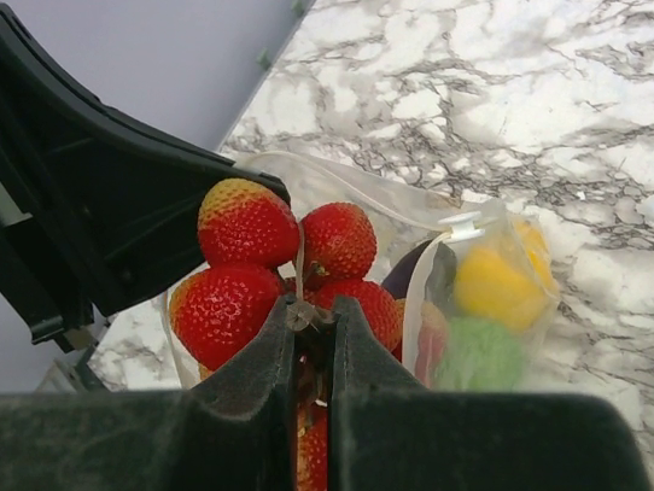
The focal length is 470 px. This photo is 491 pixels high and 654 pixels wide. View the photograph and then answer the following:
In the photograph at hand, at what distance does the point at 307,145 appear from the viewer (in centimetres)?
57.2

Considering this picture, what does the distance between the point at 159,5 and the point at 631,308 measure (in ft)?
2.03

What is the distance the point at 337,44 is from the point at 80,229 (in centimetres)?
53.9

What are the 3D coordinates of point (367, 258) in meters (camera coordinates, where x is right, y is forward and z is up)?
(0.016, 0.187, -0.005)

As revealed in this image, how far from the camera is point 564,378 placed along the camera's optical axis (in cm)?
32.8

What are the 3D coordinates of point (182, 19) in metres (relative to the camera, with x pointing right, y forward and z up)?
(-0.191, 0.629, 0.299)

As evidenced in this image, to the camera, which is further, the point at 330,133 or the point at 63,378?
the point at 63,378

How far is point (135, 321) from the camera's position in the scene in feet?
1.99

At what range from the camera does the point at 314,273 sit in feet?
0.59

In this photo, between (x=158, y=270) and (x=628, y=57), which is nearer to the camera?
(x=158, y=270)

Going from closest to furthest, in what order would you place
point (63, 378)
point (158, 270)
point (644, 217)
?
point (158, 270) → point (644, 217) → point (63, 378)

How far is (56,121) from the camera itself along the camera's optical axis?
145 mm

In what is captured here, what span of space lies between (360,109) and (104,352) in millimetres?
445

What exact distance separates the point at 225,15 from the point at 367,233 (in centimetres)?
59.6

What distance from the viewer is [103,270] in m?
0.17

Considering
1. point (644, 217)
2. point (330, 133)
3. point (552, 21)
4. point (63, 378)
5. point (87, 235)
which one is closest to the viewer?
point (87, 235)

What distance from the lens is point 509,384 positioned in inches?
12.96

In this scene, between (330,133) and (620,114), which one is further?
(330,133)

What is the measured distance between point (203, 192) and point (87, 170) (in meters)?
0.04

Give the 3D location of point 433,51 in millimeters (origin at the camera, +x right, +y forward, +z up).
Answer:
(120, 526, 218)

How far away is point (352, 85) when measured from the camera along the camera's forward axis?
1.880 ft

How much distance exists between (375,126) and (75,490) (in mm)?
521

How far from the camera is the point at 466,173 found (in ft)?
1.44
